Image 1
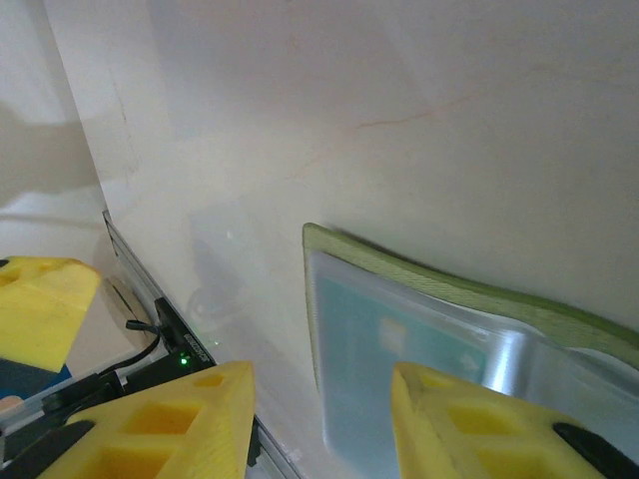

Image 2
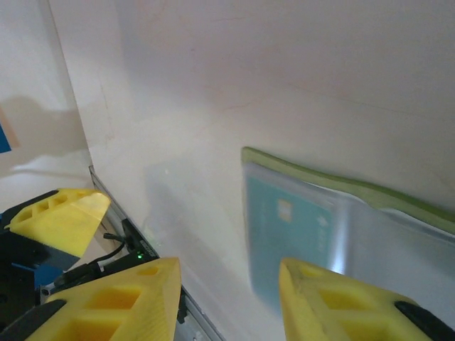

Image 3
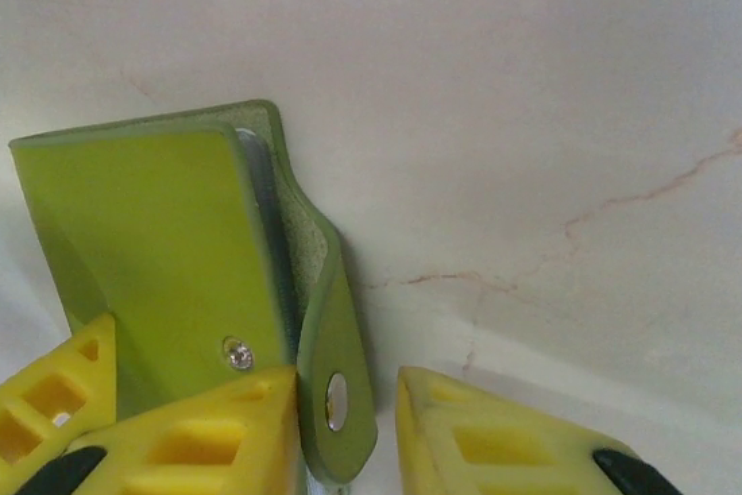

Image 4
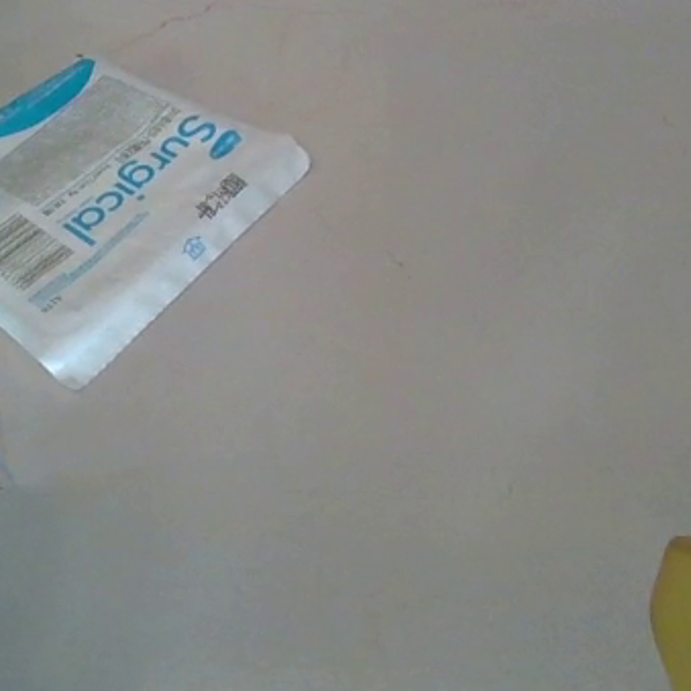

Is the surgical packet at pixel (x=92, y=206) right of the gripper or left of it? left
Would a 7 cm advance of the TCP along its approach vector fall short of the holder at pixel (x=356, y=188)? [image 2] no
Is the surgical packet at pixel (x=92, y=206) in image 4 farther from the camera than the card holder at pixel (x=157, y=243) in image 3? yes
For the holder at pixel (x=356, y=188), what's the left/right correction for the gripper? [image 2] 5.2 cm to the right
